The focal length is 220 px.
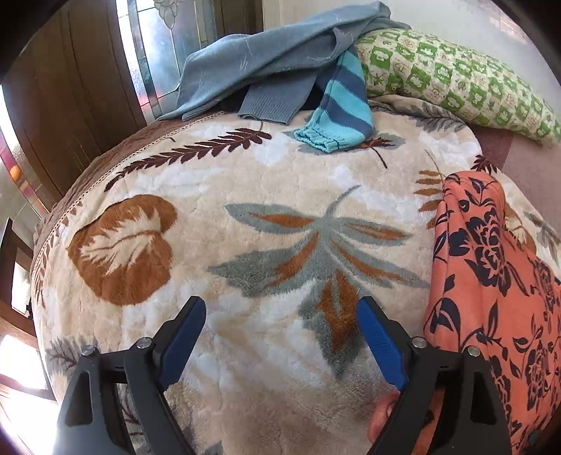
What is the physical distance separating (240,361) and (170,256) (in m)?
0.094

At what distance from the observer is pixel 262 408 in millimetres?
86

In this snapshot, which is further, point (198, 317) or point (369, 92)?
point (369, 92)

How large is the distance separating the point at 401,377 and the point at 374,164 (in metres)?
0.218

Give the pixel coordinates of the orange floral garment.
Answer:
(491, 298)

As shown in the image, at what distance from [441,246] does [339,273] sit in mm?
86

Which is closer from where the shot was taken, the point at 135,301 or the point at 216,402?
the point at 216,402

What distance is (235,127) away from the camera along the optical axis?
277 millimetres

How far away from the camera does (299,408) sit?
8.4 centimetres

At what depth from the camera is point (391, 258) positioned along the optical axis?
15.3 cm

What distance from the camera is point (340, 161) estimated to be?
0.217 metres

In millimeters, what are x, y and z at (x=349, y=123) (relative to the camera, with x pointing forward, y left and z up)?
(266, -100, 171)

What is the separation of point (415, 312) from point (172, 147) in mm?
329

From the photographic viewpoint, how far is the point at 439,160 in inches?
9.45

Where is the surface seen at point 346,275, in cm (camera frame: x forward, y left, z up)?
(14.3, -4.6, -2.4)

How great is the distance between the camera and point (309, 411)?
8.3 centimetres

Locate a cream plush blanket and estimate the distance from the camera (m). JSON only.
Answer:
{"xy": [274, 182], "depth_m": 0.204}

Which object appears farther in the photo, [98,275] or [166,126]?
[166,126]

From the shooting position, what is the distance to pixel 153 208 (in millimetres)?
176
